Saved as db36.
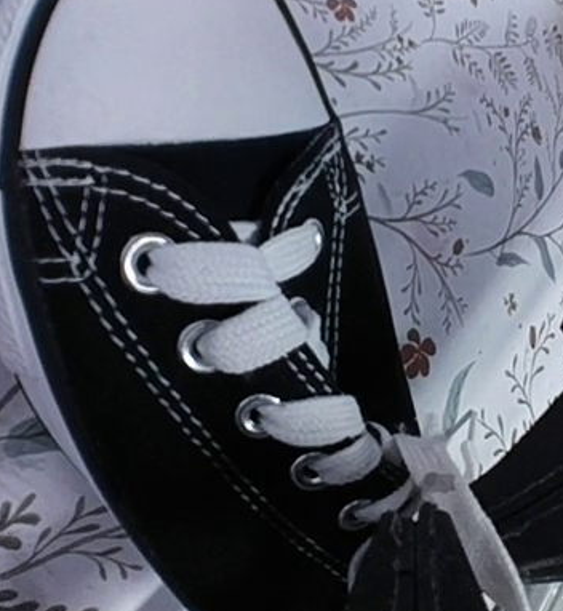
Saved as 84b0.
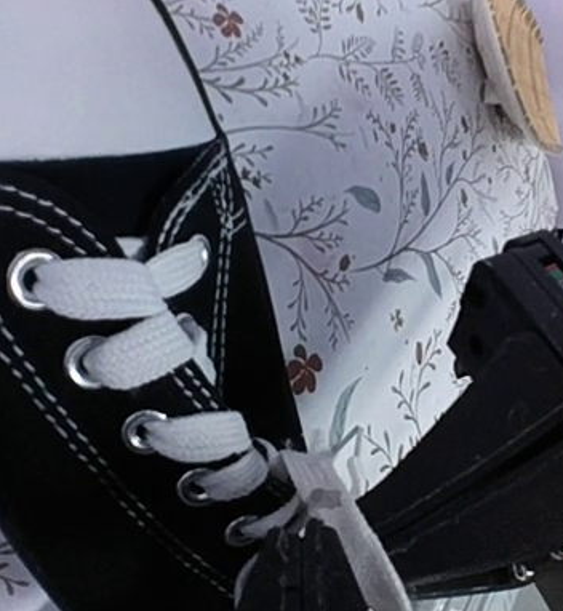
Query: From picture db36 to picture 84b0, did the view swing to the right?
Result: Yes.
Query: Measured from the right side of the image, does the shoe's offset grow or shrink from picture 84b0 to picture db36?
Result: Shrink.
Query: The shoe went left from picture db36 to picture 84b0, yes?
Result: Yes.
